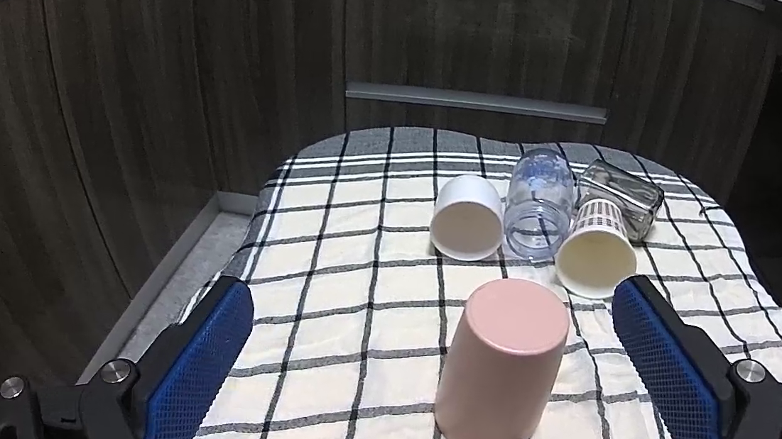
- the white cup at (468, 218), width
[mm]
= 64
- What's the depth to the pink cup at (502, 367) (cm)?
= 20.0
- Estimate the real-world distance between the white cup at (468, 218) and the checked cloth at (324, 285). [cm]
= 14.2
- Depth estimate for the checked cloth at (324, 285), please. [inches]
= 14.3
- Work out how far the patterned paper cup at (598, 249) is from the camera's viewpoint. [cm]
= 35.9
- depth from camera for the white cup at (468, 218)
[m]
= 0.393
